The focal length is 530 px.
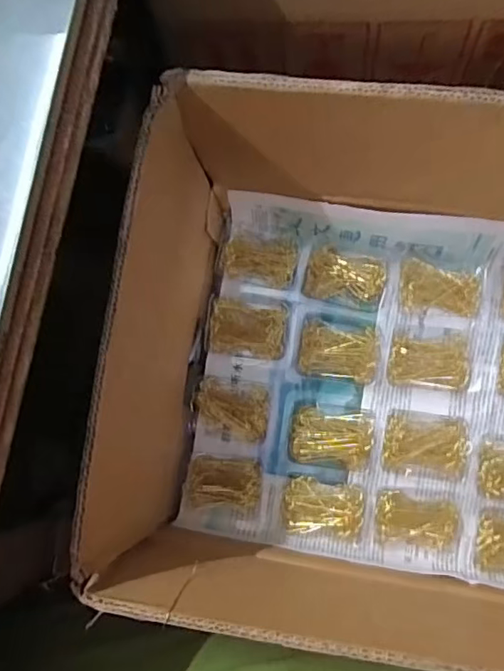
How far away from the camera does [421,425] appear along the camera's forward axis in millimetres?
464

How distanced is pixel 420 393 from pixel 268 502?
0.589 feet

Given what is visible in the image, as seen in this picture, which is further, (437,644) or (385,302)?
(385,302)

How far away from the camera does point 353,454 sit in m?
0.46

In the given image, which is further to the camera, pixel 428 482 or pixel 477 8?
pixel 428 482

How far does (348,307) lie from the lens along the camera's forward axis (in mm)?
502

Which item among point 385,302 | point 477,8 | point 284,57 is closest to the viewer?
point 477,8

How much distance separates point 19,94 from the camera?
277 millimetres

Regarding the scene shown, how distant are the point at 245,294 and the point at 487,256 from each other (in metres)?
0.23

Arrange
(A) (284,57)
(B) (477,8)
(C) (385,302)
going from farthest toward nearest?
(C) (385,302), (A) (284,57), (B) (477,8)

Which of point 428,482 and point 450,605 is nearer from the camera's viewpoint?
point 450,605

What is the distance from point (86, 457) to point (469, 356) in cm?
35.0

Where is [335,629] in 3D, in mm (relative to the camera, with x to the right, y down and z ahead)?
(69, 242, 403)

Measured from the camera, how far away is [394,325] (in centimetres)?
49.3

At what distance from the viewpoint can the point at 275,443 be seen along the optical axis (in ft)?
1.59

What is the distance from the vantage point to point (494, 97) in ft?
1.00

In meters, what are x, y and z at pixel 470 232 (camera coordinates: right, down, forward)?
(0.197, -0.090, 0.477)

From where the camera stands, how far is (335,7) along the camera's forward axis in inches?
15.52

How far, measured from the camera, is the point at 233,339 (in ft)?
1.65

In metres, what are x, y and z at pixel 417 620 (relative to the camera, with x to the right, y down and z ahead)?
(0.139, 0.239, 0.410)

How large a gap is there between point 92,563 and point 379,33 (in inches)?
16.71

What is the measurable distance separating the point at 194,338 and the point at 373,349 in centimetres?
16.8

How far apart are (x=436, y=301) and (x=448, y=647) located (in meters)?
0.30
